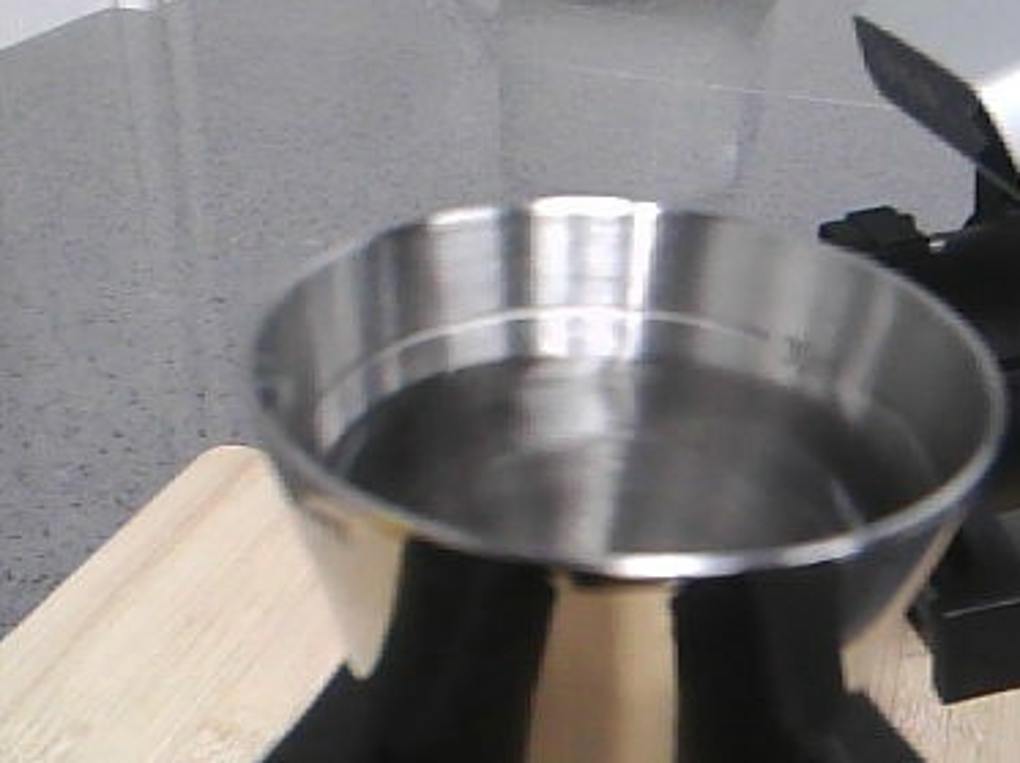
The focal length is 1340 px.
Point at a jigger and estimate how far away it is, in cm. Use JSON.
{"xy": [619, 458], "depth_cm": 10.4}
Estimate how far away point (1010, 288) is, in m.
0.280
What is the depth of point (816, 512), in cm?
9.6
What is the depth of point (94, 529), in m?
0.374
